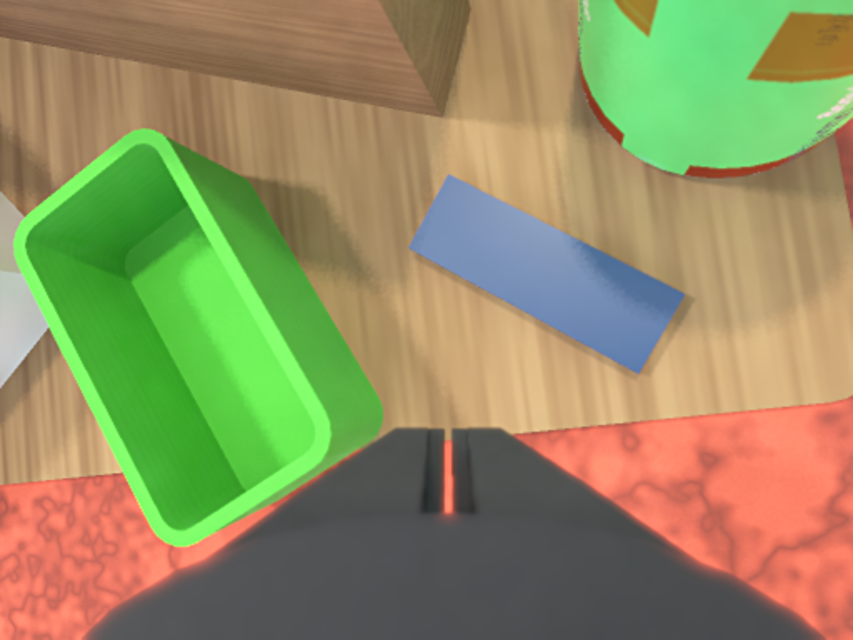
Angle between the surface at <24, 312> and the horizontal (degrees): 90
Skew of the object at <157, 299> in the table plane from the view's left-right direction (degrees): 57
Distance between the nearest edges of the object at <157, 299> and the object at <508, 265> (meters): 0.03
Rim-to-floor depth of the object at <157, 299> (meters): 0.04
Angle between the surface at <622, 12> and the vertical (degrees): 0
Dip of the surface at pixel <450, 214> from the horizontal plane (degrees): 0
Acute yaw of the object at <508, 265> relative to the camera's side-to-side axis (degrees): 30
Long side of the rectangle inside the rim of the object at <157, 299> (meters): 0.09
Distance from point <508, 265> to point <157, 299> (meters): 0.11
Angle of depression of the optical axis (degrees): 77
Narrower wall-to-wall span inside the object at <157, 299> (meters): 0.05
